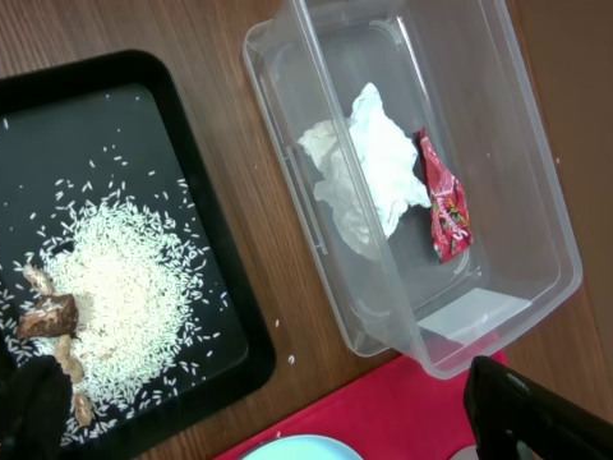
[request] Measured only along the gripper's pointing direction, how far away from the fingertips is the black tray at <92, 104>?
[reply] 263mm
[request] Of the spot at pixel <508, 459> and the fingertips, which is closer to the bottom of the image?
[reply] the spot at pixel <508, 459>
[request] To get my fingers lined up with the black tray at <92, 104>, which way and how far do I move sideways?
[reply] 137mm left
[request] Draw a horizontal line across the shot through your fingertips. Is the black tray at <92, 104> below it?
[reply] no
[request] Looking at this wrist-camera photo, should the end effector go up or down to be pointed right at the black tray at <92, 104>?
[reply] up
